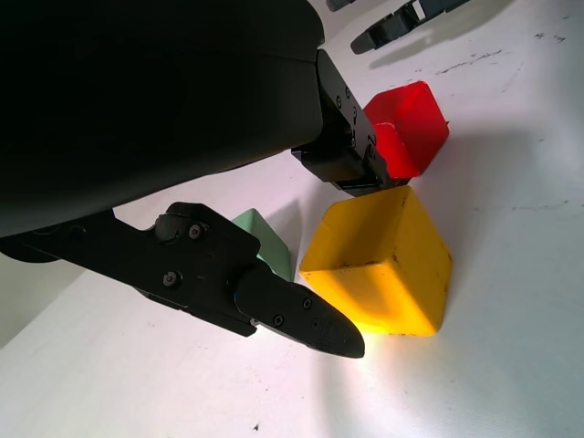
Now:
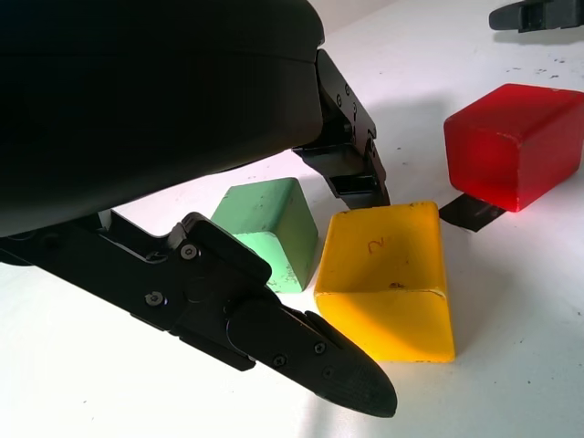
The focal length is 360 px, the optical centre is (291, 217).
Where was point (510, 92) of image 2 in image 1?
[380, 96]
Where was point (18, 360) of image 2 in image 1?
out of view
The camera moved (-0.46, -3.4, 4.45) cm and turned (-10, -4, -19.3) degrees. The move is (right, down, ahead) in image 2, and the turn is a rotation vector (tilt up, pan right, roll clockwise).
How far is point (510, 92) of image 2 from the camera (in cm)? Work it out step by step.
Match in image 1: (380, 96)
Lens distortion: small
With the camera's turn undone = (380, 96) rotated by (10, 4, 19.3) degrees = (464, 64)
Parallax in x = 464 - 510 = -46 px
Pixels from centre = 464 - 291 = 173 px
Depth = (focal length × move right - pixels from centre × move ahead) / parallax = (360 × (-0.46) - 173 × 4.45) / (-46) = (-165.6 - 769.85) / (-46) = -935.45 / (-46) = 20.3 cm
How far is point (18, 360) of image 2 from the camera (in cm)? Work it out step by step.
Match in image 1: out of view, so can't triangulate
Depth by eye ≈ 25.1 cm
